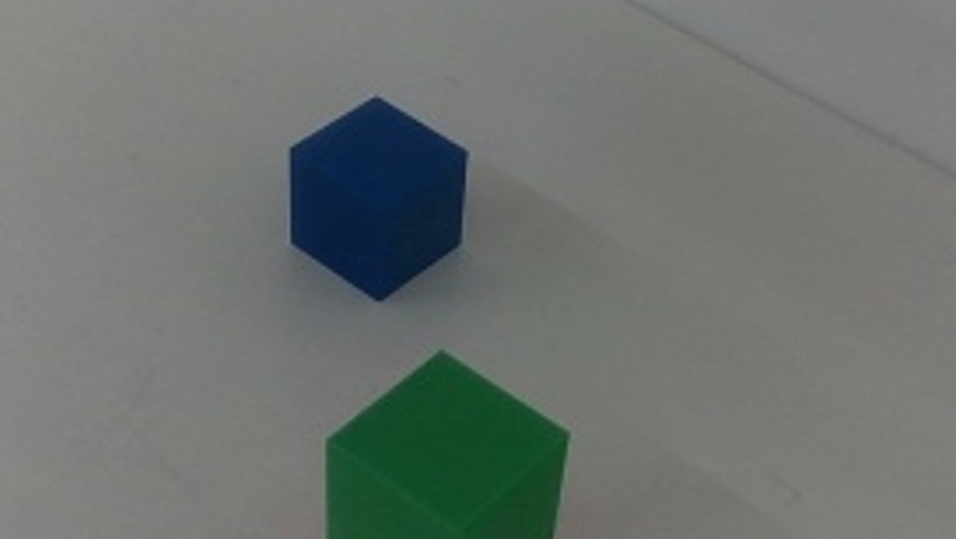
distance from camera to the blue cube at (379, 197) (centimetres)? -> approx. 60.0 cm
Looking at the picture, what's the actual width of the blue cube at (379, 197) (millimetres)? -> approx. 75 mm
